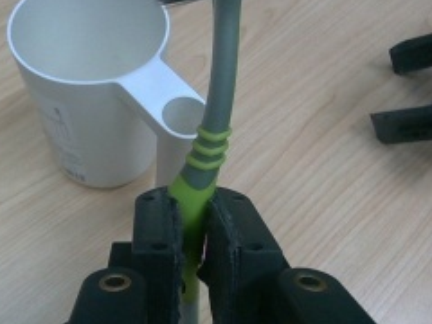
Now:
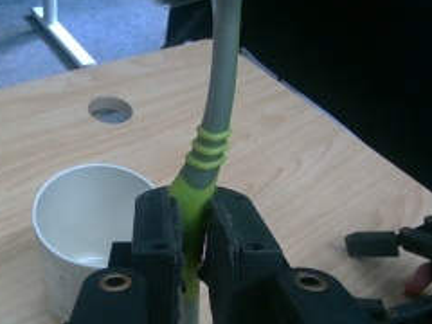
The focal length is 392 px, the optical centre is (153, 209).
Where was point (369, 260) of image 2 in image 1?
[420, 73]
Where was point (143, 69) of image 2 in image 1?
out of view
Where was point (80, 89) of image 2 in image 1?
out of view
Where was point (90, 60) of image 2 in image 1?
out of view
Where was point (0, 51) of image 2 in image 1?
out of view
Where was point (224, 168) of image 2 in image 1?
out of view
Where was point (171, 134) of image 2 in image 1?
out of view
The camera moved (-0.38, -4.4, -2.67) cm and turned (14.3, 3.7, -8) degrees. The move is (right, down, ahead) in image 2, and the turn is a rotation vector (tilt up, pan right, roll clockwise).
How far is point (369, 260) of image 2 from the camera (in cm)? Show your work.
In image 1: (420, 73)
Lens distortion: small
Corrected for the turn = (420, 73) rotated by (-14.3, -3.7, 8) degrees = (383, 212)
Parallax in y = 212 - 260 = -48 px
Pixels from centre = 212 - 209 = 3 px
Depth = (focal length * move down - pixels from centre * move ahead) / parallax = (392 * (-4.4) - 3 * (-2.67)) / (-48) = (-1724.8 - (-8.01)) / (-48) = -1716.79 / (-48) = 35.8 cm
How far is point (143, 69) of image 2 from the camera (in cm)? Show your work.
In image 1: out of view, so can't triangulate
Depth ≈ 50.1 cm
